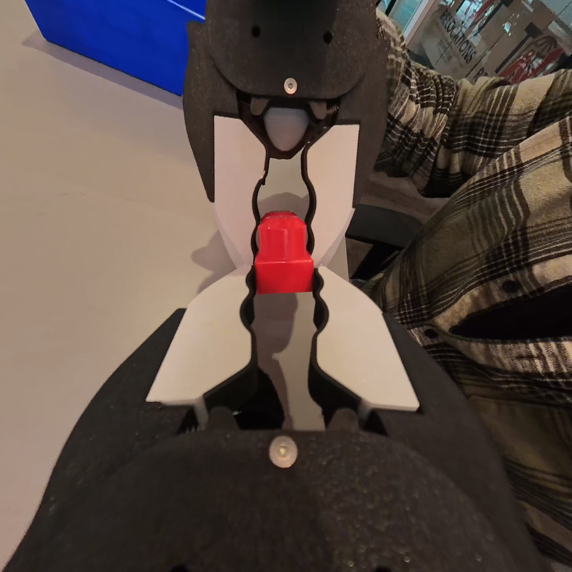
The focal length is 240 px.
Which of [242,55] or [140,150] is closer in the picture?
[242,55]

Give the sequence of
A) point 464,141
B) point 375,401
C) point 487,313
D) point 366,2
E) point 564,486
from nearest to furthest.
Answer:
point 375,401 → point 366,2 → point 564,486 → point 487,313 → point 464,141

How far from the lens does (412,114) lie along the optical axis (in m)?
0.275

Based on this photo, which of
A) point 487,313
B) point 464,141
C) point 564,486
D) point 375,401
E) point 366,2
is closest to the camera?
point 375,401

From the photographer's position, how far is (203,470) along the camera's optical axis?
0.152 feet

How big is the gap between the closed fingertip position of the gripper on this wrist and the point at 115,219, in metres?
0.213

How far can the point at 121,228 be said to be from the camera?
247mm

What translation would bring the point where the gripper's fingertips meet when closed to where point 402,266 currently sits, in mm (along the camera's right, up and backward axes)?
(169, 19, -203)

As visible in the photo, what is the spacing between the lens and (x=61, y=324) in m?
0.198

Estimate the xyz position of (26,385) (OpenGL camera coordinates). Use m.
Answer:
(-0.191, -0.073, -0.176)

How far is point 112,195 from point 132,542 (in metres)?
0.305

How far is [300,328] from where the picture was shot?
0.269 meters

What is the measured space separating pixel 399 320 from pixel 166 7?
447 millimetres

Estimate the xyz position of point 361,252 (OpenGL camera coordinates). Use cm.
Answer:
(41.5, 18.5, -131.4)

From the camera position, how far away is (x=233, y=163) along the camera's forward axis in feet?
0.407

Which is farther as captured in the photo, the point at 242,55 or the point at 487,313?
the point at 487,313

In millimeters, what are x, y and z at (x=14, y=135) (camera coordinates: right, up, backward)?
(-280, 155, -247)

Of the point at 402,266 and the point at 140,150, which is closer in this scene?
the point at 140,150

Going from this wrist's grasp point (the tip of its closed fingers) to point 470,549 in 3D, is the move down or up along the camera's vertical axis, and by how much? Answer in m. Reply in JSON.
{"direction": "down", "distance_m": 0.052}

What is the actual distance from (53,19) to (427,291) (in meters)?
0.550

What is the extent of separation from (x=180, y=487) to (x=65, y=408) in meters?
0.204

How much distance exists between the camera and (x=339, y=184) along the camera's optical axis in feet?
0.430

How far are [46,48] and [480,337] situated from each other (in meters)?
0.609

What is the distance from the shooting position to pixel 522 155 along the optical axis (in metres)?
0.237

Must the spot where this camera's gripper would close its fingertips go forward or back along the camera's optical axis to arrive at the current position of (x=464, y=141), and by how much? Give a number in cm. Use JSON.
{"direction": "forward", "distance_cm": 14.3}

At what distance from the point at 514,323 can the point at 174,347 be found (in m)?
0.274

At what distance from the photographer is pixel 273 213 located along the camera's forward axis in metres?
0.150
